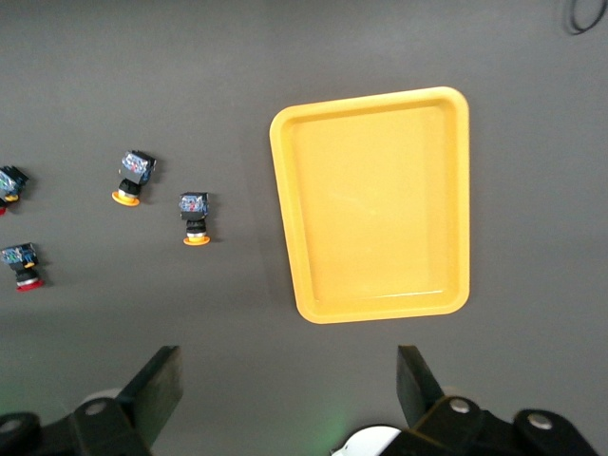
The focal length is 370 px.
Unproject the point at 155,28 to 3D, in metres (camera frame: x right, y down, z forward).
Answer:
(-0.208, -0.278, 0.502)

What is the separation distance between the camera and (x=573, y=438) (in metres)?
0.090

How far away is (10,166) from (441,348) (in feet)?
2.496

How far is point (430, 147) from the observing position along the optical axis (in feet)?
1.706

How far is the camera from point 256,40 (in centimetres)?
49.7

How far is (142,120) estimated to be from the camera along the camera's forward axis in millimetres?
542

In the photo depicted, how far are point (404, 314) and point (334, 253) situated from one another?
0.148 metres

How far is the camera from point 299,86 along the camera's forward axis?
20.10 inches

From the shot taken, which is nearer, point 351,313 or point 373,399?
point 351,313

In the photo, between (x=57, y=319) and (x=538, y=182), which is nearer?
(x=538, y=182)

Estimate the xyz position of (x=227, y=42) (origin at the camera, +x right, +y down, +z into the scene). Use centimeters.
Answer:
(-10.8, -25.7, 50.1)

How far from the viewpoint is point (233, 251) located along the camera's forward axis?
595 millimetres

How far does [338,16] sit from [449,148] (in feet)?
0.764

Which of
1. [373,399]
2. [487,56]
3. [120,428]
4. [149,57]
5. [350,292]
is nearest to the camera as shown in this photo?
[120,428]

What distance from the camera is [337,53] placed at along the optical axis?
494 millimetres

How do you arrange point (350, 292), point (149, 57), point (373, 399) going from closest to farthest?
point (149, 57), point (350, 292), point (373, 399)

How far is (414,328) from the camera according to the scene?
612 millimetres

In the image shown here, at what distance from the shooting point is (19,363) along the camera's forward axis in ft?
2.295

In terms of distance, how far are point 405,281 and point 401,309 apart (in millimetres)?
44

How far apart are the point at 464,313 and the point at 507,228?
0.153m

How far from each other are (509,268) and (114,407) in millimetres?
593

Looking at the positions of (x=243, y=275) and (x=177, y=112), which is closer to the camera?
(x=177, y=112)

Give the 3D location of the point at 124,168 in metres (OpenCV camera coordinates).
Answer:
(-0.267, -0.089, 0.536)
